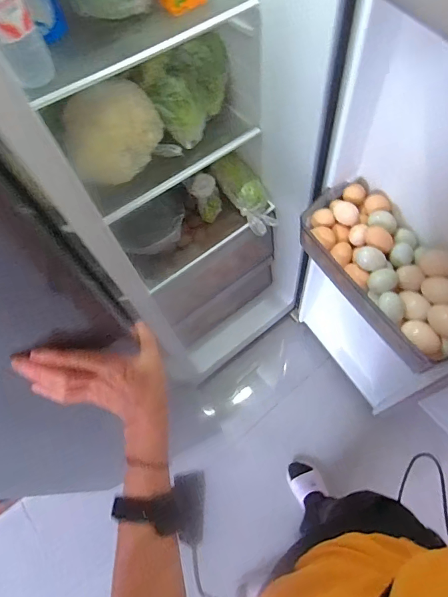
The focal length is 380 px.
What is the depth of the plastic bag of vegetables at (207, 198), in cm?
99.6
